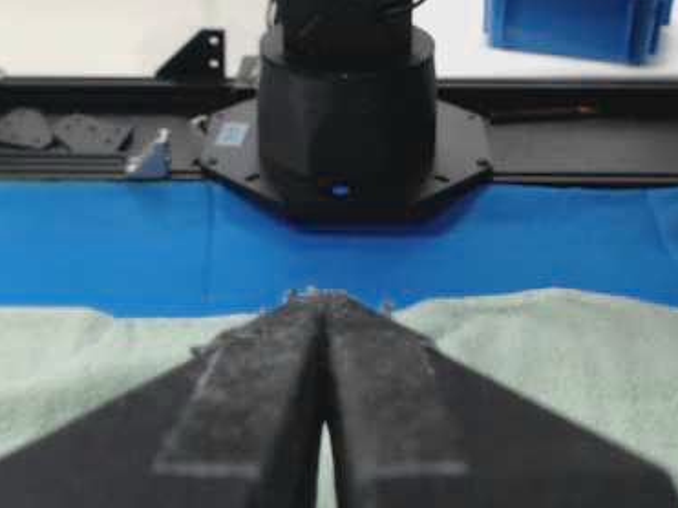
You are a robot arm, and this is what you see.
<question>Need the farther of point (452,377) and point (119,497) from the camera. Answer in a sentence.</question>
<answer>Ranking point (452,377) and point (119,497) by depth, the farther comes out as point (452,377).</answer>
<question>From this vantage point, how far off is point (161,410)? (in cm) Roughly is fine. Answer in a sentence.</question>
<answer>Looking through the camera, point (161,410) is about 11 centimeters away.</answer>
<question>Looking at this photo, what's the depth of point (53,97)? (in cm) Roughly is fine. Answer in a sentence.</question>
<answer>Measured from the camera, point (53,97) is 78 centimeters away.</answer>
<question>Depth estimate for point (222,368), please. (in cm) Roughly is fine. Answer in a sentence.</question>
<answer>Relative to the camera, point (222,368) sits at a depth of 12 centimeters.</answer>
<question>what is distance of point (331,333) to the camera
(in cm) Roughly is fine. Answer in a sentence.</question>
<answer>From where the picture was taken, point (331,333) is about 14 centimeters away.</answer>
<question>Give me the range from the camera to point (74,476). (in cm) Roughly is fine. Answer in a sentence.</question>
<answer>The distance from the camera to point (74,476) is 9 centimeters.</answer>
<question>Kindly provide the distance between point (452,377) and point (53,97). (in cm) Roughly is fine. Answer in a sentence.</question>
<answer>Between point (452,377) and point (53,97), the distance is 70 centimeters.</answer>
